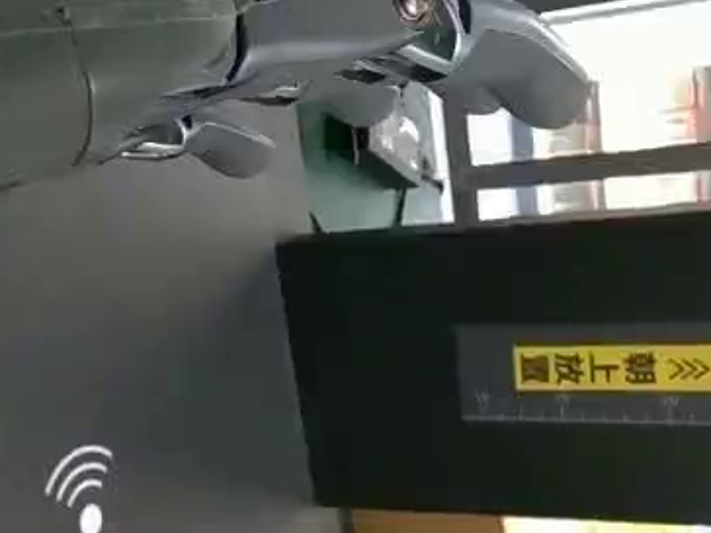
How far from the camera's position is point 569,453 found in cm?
38.4

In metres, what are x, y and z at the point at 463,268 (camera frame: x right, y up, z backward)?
(0.051, -0.001, -0.392)

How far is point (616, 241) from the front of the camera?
1.179ft

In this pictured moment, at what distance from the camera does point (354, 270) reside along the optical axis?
0.419 metres

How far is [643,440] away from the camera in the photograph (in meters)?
0.368

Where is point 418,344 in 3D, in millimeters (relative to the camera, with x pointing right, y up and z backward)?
(31, -39, -408)

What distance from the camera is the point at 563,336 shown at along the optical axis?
37.6cm

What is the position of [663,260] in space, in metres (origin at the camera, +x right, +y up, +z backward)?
(0.131, 0.002, -0.352)

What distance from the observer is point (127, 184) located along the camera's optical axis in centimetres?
34.2

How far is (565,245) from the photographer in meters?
0.369

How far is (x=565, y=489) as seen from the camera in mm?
388

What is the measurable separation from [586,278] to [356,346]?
122 millimetres

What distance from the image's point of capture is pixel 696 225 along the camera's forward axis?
34.5 centimetres
